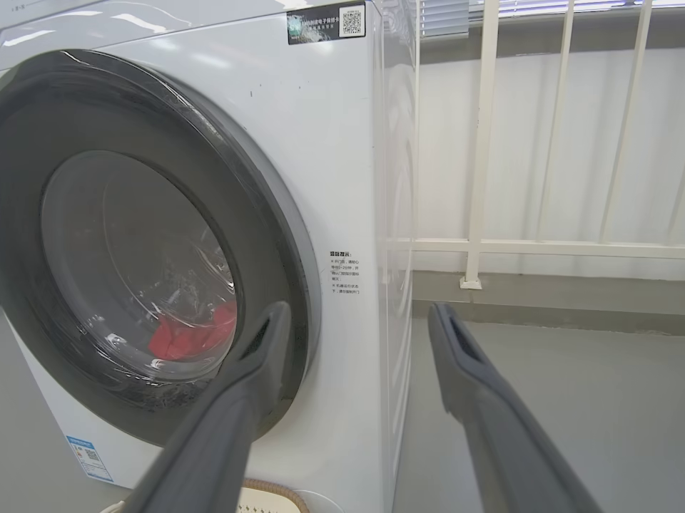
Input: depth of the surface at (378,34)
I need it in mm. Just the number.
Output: 294
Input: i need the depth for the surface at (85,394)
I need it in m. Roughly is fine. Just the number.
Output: 0.49
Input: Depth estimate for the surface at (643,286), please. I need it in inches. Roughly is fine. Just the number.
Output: 47
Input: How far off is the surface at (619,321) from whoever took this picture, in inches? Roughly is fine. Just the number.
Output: 41
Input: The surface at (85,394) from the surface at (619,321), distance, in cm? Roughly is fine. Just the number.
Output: 135
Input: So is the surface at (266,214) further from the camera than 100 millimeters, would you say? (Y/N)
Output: Y
